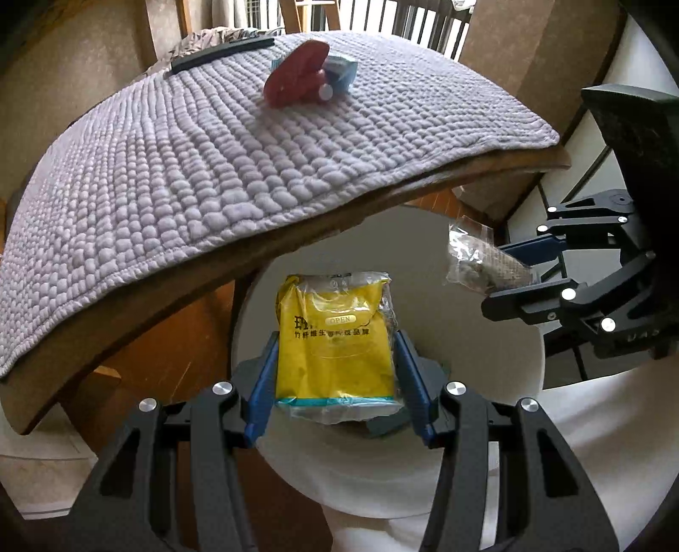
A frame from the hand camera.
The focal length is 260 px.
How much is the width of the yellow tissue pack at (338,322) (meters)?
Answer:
0.043 m
